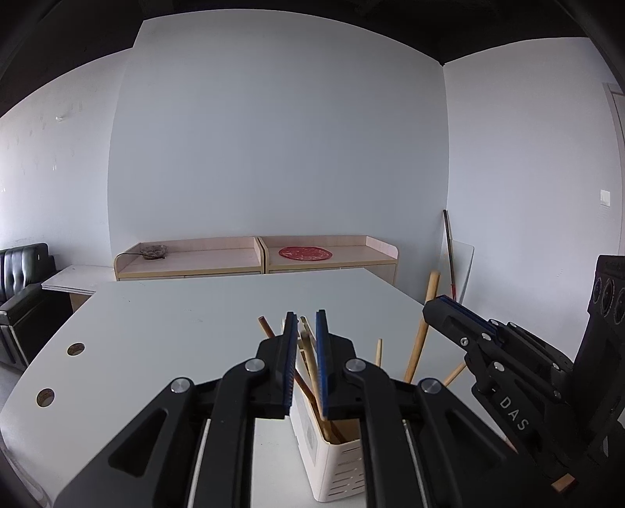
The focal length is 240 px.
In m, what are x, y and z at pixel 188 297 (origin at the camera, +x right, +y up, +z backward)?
(-0.415, -0.119, -0.740)

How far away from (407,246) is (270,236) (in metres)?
1.141

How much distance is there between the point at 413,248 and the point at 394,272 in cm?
67.9

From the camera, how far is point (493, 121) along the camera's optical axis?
1.241 meters

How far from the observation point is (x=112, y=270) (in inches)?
52.73

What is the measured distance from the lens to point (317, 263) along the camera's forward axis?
1262mm

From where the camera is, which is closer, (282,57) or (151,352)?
(151,352)

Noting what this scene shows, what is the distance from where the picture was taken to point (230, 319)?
0.635 metres

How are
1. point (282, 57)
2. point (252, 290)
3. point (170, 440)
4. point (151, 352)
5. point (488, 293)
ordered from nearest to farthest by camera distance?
point (170, 440) → point (151, 352) → point (252, 290) → point (282, 57) → point (488, 293)

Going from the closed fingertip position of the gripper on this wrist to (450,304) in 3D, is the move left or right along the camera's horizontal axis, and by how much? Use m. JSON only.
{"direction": "right", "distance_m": 0.104}

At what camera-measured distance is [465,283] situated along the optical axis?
177.2cm

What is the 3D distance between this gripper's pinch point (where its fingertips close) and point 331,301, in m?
0.674

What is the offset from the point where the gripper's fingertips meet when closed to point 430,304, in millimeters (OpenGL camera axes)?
(91, 3, -36)

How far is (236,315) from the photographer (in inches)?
25.86

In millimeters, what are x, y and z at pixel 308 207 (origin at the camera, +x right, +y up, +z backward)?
(-14, 367, -1585)

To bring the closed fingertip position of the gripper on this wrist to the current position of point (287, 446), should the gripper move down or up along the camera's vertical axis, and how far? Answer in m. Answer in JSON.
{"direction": "down", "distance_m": 0.235}

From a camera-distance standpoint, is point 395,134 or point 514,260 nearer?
point 514,260

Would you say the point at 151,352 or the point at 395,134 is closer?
the point at 151,352

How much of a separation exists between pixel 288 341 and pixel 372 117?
1.868m

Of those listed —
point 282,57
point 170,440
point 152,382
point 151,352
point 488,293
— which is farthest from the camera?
point 488,293

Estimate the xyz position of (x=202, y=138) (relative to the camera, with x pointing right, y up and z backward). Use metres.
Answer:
(-0.672, 0.771, -1.254)

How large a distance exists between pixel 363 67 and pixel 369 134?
594mm

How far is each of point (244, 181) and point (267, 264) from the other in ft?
1.959

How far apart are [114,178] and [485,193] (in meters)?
2.693

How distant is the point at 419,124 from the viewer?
1.640 meters

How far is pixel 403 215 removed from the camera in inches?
71.98

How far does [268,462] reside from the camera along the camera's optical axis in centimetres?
24.5
